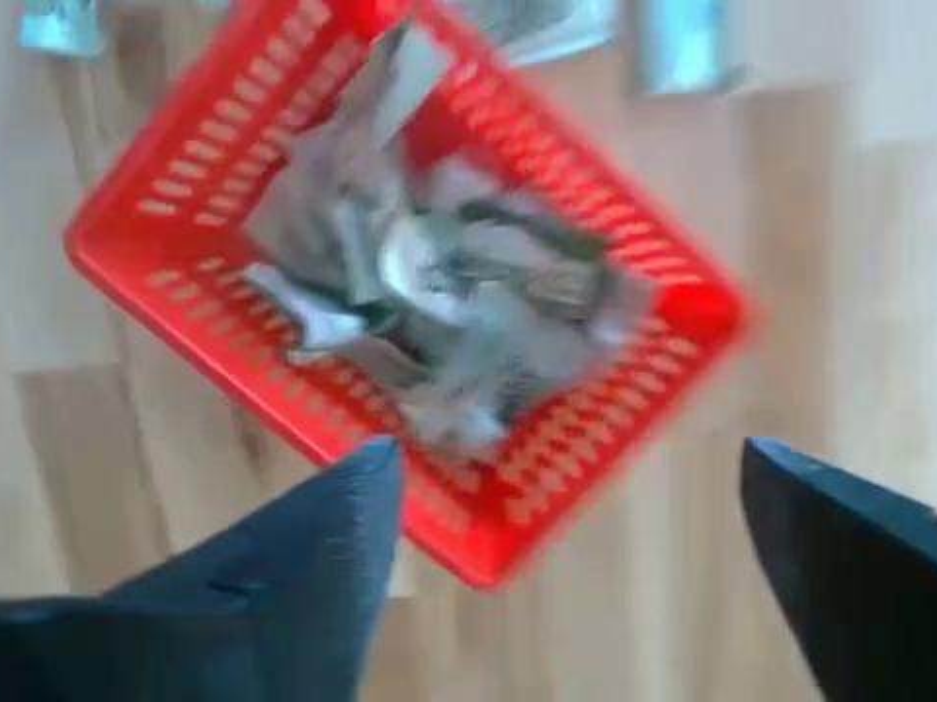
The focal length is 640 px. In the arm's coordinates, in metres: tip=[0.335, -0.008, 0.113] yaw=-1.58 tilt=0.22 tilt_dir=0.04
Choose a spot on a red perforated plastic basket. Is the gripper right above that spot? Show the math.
Red perforated plastic basket: at (161, 244)
Going straight down, the gripper lands at: (556, 367)
Gap right in the image ≈ -0.116 m
Gap up in the image ≈ 0.039 m
Image right, in the arm's axes = (cos(yaw), sin(yaw)) = (cos(-1.58), sin(-1.58)) = (-0.009, -1.000)
Image up, in the arm's axes = (-sin(yaw), cos(yaw)) = (1.000, -0.009)
Move = gap right * image right + gap up * image up = -0.116 * (-0.009, -1.000) + 0.039 * (1.000, -0.009) = (0.040, 0.116) m
Target = tip + move = (0.335, -0.008) + (0.040, 0.116) = (0.375, 0.108) m
Length of the move = sqrt(0.040^2 + 0.116^2) = 0.123 m
Lined up (within 0.02 m)? 0.123 >= 0.02, so no
